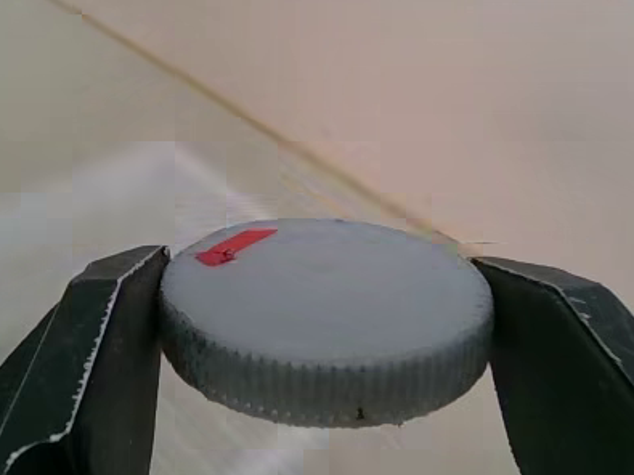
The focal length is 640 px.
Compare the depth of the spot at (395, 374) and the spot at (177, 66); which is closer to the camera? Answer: The closer one is the spot at (395, 374).
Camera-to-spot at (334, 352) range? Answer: Somewhere near 0.077 metres.
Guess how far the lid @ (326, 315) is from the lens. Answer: 0.085 metres or so.
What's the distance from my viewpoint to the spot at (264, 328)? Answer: Maybe 0.081 metres.
